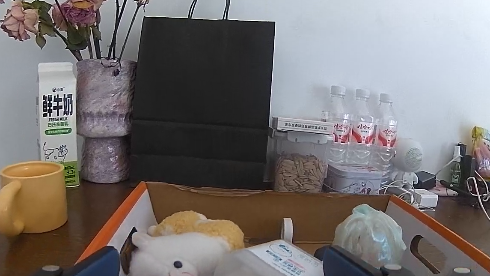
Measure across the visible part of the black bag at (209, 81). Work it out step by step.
Real span ≈ 24.9 cm
Endpoints: (136, 77), (271, 86)
Span in pixels = √((271 − 136)² + (86 − 77)²) = 135 px
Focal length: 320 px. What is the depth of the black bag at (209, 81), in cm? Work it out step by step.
Distance = focal length × real span ÷ span in pixels = 320 × 24.9 ÷ 135 = 59.0 cm
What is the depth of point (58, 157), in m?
0.53
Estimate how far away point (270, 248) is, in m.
0.26
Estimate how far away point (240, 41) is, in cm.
55.0
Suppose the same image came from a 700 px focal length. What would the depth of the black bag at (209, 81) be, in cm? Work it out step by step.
Distance = focal length × real span ÷ span in pixels = 700 × 24.9 ÷ 135 = 129.1 cm
